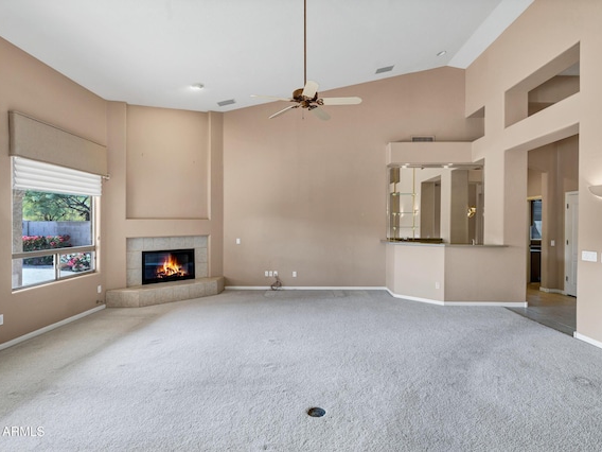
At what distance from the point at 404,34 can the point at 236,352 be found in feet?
16.9

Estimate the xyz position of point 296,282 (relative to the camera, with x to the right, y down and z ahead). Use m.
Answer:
(-0.09, 1.18, 7.18)

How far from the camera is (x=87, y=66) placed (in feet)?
15.5

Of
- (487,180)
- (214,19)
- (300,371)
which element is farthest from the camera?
(487,180)

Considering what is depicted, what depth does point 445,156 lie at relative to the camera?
6688 mm

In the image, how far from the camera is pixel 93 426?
2.39 metres

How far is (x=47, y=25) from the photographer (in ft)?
12.4

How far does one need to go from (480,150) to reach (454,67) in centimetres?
187

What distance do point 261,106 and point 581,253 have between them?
19.3ft

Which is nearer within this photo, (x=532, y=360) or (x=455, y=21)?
(x=532, y=360)

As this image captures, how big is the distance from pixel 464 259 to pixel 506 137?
213cm

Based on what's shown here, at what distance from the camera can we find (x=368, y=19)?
4.71m

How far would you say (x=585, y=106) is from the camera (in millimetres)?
4011

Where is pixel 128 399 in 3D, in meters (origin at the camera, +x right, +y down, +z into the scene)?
(-1.36, 1.37, 2.75)

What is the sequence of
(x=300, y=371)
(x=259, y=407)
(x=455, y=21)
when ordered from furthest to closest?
(x=455, y=21)
(x=300, y=371)
(x=259, y=407)

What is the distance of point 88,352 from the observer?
12.5 feet

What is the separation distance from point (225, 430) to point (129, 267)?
15.3 feet

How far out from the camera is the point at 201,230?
680 centimetres

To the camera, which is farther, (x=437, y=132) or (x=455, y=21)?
(x=437, y=132)

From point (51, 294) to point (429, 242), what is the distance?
629cm

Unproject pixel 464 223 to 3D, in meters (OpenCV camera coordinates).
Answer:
(3.28, -0.05, 6.80)

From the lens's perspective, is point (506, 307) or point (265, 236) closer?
point (506, 307)

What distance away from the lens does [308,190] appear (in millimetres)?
7131
